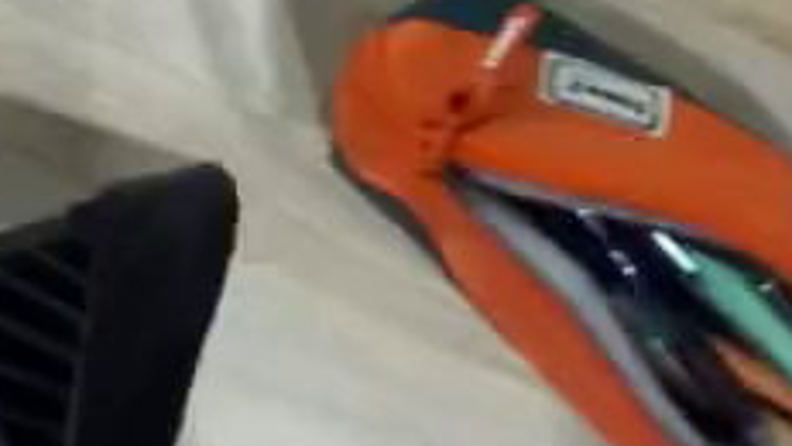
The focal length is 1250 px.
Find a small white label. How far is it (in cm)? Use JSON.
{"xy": [584, 87], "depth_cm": 34.5}
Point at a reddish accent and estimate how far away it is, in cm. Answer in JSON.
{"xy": [697, 176], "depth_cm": 33.9}
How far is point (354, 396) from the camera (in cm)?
41.5
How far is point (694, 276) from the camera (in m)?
0.362
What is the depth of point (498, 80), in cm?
33.2
